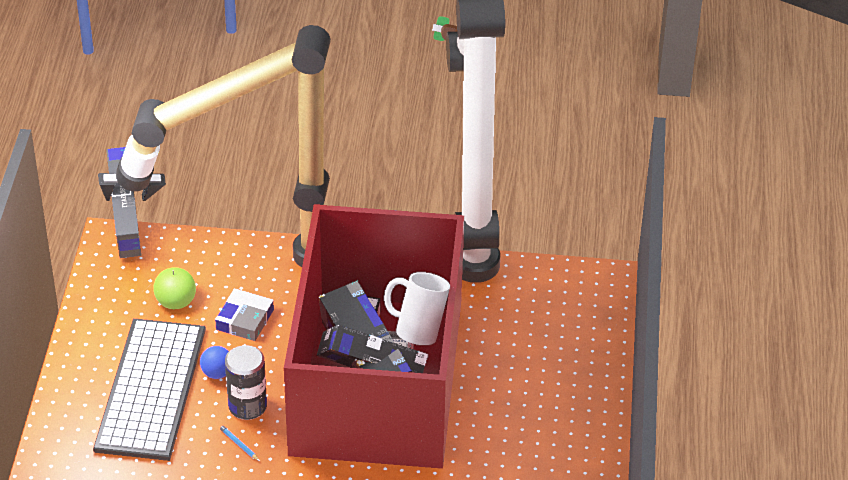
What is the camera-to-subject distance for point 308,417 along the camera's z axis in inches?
140.61

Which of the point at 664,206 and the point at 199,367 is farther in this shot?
the point at 664,206

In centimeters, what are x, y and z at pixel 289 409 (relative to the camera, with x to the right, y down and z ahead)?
(-21.9, 27.6, 356.2)

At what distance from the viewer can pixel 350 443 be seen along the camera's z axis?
142.05 inches

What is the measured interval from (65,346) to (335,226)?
518mm

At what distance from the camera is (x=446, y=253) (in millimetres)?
3799

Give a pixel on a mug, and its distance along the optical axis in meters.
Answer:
(419, 307), 3.603 meters

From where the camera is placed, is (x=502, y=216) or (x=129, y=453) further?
(x=502, y=216)

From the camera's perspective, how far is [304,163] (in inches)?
149.32

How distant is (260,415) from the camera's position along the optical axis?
12.149 ft

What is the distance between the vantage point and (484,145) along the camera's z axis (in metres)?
3.77

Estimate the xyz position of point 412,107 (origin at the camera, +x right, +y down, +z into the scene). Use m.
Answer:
(-0.029, -0.338, 5.582)

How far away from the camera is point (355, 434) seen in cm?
359.1

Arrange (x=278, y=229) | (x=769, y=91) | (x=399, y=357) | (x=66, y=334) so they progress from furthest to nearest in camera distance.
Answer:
(x=769, y=91) → (x=278, y=229) → (x=66, y=334) → (x=399, y=357)

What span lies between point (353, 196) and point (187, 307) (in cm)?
149.7

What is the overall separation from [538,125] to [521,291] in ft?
5.46

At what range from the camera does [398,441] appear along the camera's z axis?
359.3cm

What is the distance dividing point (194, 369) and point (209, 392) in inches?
2.19

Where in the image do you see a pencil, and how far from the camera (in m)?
(238, 442), 3.654 m
